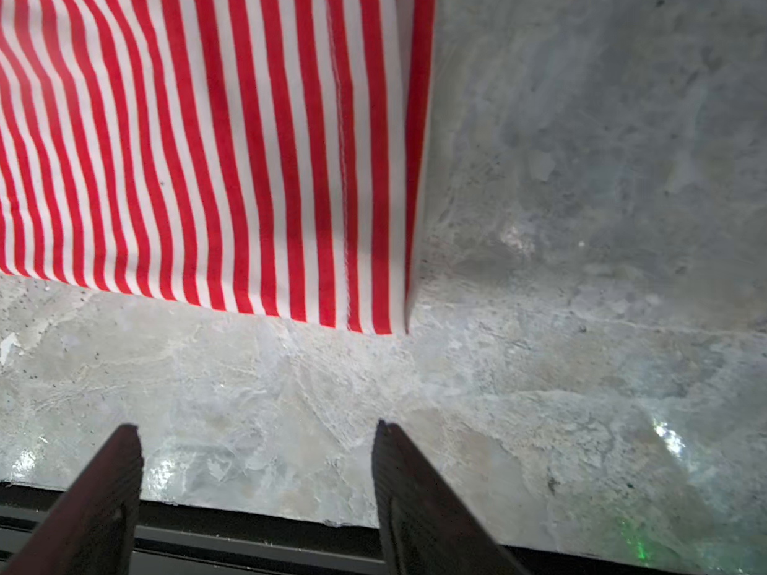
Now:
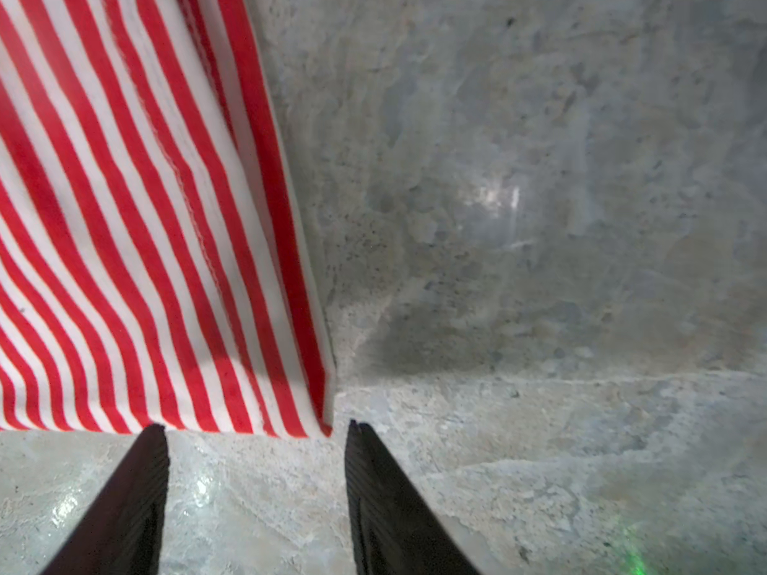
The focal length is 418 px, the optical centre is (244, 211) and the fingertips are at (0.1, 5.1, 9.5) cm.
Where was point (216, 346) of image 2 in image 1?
[324, 244]
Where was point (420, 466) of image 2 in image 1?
[479, 385]
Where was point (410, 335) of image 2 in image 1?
[504, 261]
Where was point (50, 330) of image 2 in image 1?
[178, 206]
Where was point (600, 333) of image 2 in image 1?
[671, 284]
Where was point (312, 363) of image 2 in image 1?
[409, 272]
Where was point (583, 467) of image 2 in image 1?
[626, 407]
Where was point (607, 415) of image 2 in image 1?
[659, 361]
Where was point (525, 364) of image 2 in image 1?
[598, 302]
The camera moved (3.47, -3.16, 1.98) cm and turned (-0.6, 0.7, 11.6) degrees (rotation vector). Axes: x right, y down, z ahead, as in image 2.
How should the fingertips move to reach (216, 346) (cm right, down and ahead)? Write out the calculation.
Match in image 1: (324, 244)
Lens distortion: small
Without the rotation = (324, 244) rotated by (0.6, -0.7, -11.6) degrees = (323, 223)
Disparity in y = 223 - 346 = -123 px
Pixels from centre = 223 - 211 = 12 px
Depth = (focal length * move down - pixels from centre * move ahead) / disparity = (418 * (-3.16) - 12 * 1.98) / (-123) = (-1320.88 - 23.76) / (-123) = -1344.64 / (-123) = 10.9 cm
Right of the camera ~ -0.7 cm
Down from the camera ~ 3.3 cm
Offset = (right, down, depth) - fingertips = (-0.7, 3.3, 10.9) - (0.1, 5.1, 9.5) = (-0.8, -1.8, 1.4) cm
Would closing now pinch that exact spot? no
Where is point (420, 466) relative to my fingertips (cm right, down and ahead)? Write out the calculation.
Match in image 1: (479, 385)
Lens distortion: small
Without the rotation = (479, 385) rotated by (0.6, -0.7, -11.6) degrees = (501, 329)
Disparity in y = 329 - 466 = -137 px
Pixels from centre = 329 - 211 = 118 px
Depth = (focal length * move down - pixels from centre * move ahead) / disparity = (418 * (-3.16) - 118 * 1.98) / (-137) = (-1320.88 - 233.64) / (-137) = -1554.52 / (-137) = 11.3 cm
Right of the camera ~ 4.7 cm
Down from the camera ~ 6.5 cm
Offset = (right, down, depth) - fingertips = (4.7, 6.5, 11.3) - (0.1, 5.1, 9.5) = (4.6, 1.4, 1.8) cm
Would closing now pinch that exact spot? no
